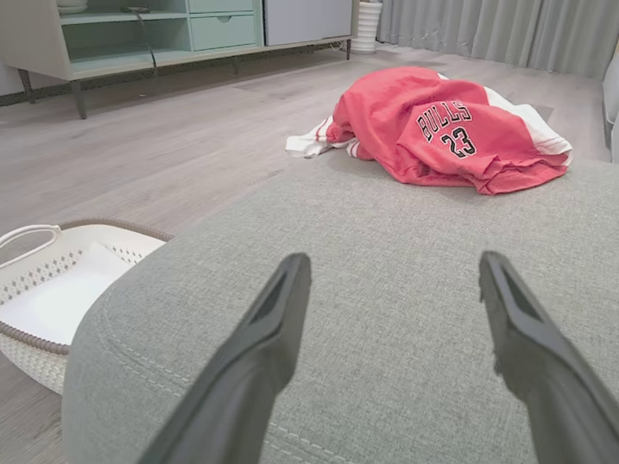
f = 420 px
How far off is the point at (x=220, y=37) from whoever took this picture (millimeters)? 2093 millimeters
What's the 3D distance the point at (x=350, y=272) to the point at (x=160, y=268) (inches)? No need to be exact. 5 inches
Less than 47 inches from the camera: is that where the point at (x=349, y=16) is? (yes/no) no
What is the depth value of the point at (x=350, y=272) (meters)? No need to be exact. 0.28 meters
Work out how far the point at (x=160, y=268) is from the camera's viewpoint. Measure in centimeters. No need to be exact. 31 centimeters
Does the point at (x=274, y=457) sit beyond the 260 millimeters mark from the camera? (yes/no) no
